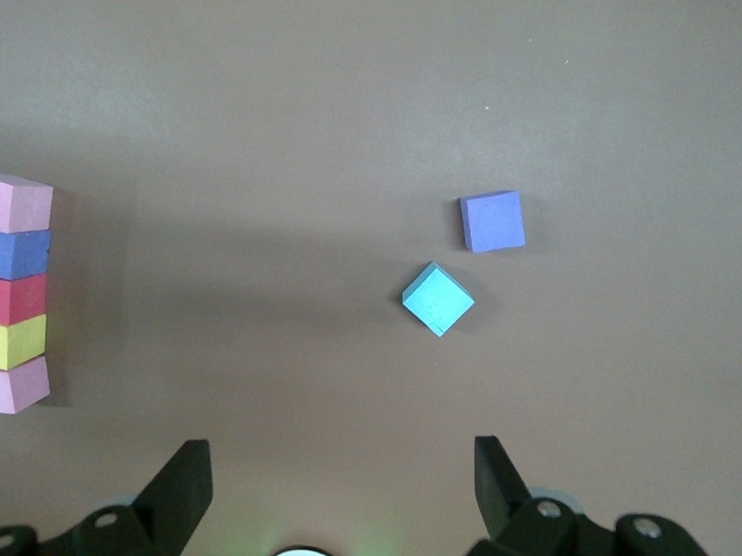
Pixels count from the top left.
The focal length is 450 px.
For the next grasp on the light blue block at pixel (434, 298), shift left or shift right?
That's right.
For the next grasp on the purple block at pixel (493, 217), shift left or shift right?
That's right.
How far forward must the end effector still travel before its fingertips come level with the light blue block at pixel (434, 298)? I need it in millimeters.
362 millimeters or so.
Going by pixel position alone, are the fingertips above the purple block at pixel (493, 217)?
No.
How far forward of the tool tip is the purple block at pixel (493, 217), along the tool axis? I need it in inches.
13.7 inches from the fingertips.
